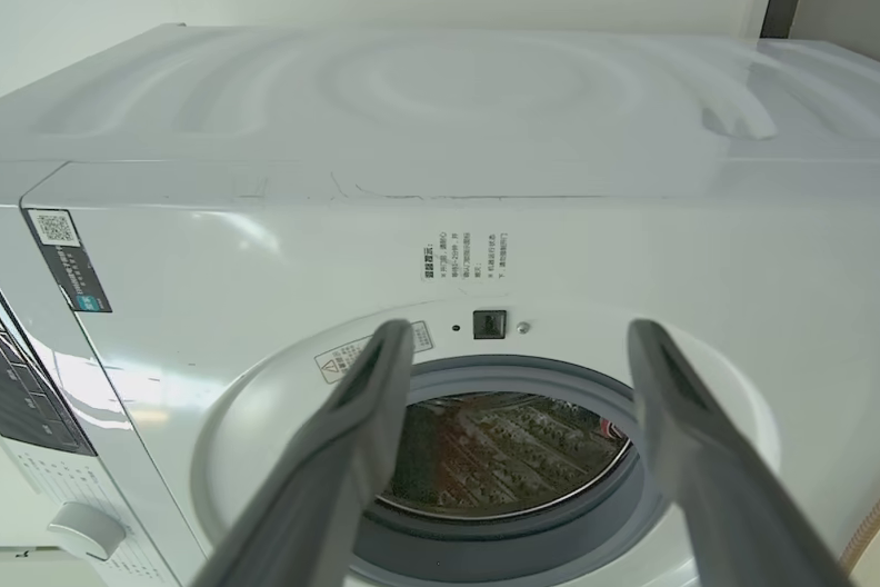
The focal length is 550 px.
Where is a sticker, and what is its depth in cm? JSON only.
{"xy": [50, 220], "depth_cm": 28.0}
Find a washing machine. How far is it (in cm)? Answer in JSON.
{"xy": [153, 237], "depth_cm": 29.0}
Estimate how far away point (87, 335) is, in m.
0.327
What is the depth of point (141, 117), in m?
0.380
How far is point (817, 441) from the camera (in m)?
0.447
